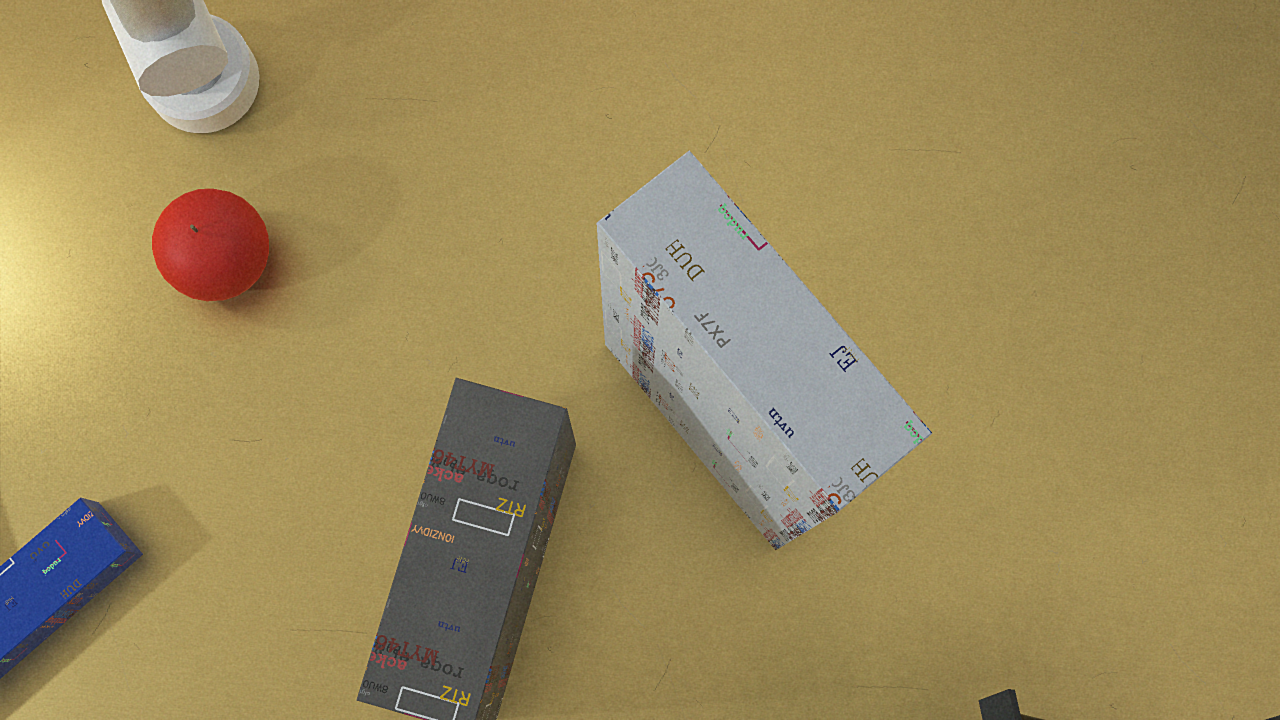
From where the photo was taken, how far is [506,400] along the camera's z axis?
847 millimetres

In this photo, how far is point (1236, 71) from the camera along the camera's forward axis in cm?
106.0

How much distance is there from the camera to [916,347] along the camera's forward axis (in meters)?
1.02

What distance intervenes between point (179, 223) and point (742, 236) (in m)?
0.43

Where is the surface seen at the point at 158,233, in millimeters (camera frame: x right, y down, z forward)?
(-318, -83, 967)

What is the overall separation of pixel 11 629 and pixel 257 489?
17.6 cm

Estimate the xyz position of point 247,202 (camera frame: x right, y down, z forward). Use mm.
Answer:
(-265, -107, 992)

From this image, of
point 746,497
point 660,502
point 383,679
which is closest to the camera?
point 383,679

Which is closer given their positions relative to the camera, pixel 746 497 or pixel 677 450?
pixel 746 497

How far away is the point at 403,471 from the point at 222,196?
0.22 m

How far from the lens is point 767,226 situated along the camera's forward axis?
1035 mm

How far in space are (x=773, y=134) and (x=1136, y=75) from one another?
0.27 metres

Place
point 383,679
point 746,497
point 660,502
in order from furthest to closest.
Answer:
point 660,502
point 746,497
point 383,679

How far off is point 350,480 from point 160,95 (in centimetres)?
28.5

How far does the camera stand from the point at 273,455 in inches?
39.40

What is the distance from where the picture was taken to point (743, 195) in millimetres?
1039

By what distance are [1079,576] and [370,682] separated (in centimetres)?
48.1

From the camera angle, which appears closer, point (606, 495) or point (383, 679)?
point (383, 679)

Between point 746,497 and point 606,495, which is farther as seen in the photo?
point 606,495

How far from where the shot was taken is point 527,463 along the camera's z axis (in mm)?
840

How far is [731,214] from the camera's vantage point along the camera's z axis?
72.2 centimetres

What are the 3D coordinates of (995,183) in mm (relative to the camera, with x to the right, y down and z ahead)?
(253, -125, 1042)

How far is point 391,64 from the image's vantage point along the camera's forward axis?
3.461 feet
